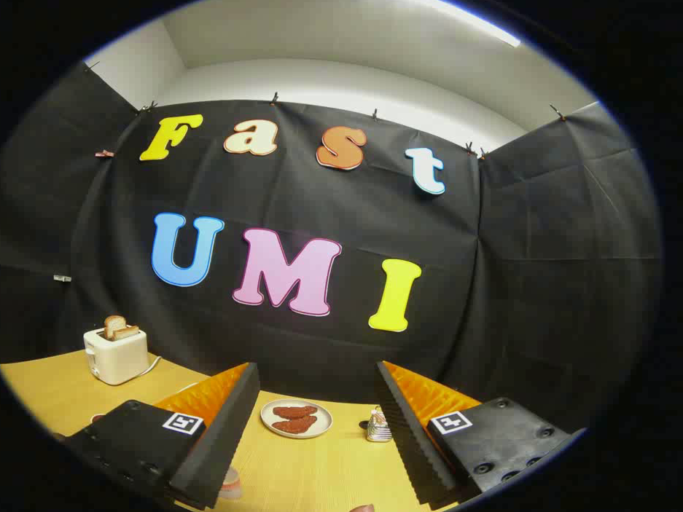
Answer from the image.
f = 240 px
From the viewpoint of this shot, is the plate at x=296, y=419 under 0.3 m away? Nope
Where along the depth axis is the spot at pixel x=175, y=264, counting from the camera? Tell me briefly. The depth is 0.758 m.
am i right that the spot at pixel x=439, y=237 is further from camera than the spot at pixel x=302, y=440 Yep
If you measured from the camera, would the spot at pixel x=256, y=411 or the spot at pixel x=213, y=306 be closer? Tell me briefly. The spot at pixel x=256, y=411, I think.
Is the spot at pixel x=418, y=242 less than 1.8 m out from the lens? Yep
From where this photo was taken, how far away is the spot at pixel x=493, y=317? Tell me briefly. Roughly 0.768 m from the viewpoint.
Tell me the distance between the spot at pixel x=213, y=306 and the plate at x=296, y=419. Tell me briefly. Somewhere around 0.527 m.
